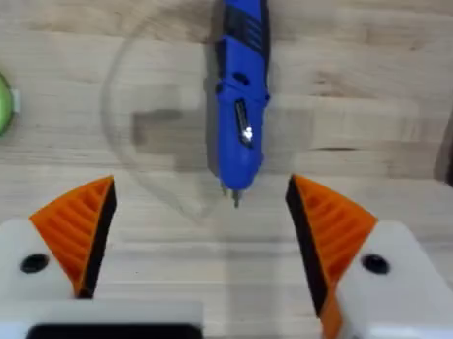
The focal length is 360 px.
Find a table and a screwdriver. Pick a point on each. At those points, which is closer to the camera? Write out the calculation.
Table: pixel (386, 87), depth ≈ 39.2 cm
Screwdriver: pixel (240, 92), depth ≈ 33.8 cm
Depths: 33.8 < 39.2
Closer to the camera: screwdriver
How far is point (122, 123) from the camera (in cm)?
37.6
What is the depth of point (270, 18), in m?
0.36
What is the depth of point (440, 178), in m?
0.43
